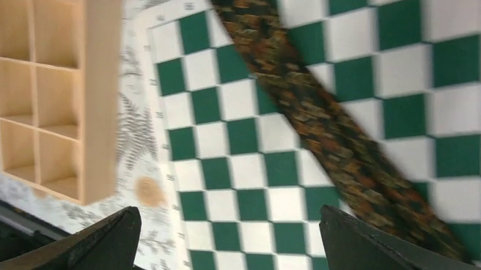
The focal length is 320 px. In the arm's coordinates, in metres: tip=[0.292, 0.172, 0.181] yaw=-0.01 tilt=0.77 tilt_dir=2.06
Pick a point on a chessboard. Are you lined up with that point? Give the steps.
Chessboard: pixel (391, 47)
Spot straight below the gripper: (307, 157)
Offset right in the image ≈ 0.064 m
Offset up in the image ≈ 0.096 m
Image right, in the arm's axes = (cos(yaw), sin(yaw)) = (cos(-0.01), sin(-0.01)) = (1.000, -0.010)
Image up, in the arm's axes = (-sin(yaw), cos(yaw)) = (0.010, 1.000)
Move = offset right · image right + offset up · image up = 0.064 · (1.000, -0.010) + 0.096 · (0.010, 1.000) = (0.065, 0.095) m
New position = tip + move = (0.292, 0.172) + (0.065, 0.095) = (0.357, 0.267) m
Distance to move = √(0.065² + 0.095²) = 0.115 m
Lined up (within 0.02 m)? 0.115 ≥ 0.02, so no
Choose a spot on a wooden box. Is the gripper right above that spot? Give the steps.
Wooden box: pixel (53, 31)
Spot straight below the gripper: (307, 157)
Offset right in the image ≈ -0.294 m
Offset up in the image ≈ 0.135 m
Image right, in the arm's axes = (cos(yaw), sin(yaw)) = (cos(-0.01), sin(-0.01)) = (1.000, -0.010)
Image up, in the arm's axes = (-sin(yaw), cos(yaw)) = (0.010, 1.000)
Move = offset right · image right + offset up · image up = -0.294 · (1.000, -0.010) + 0.135 · (0.010, 1.000) = (-0.293, 0.138) m
New position = tip + move = (0.292, 0.172) + (-0.293, 0.138) = (-0.001, 0.310) m
Distance to move = √((-0.293)² + 0.138²) = 0.324 m
Lined up (within 0.02 m)? 0.324 ≥ 0.02, so no
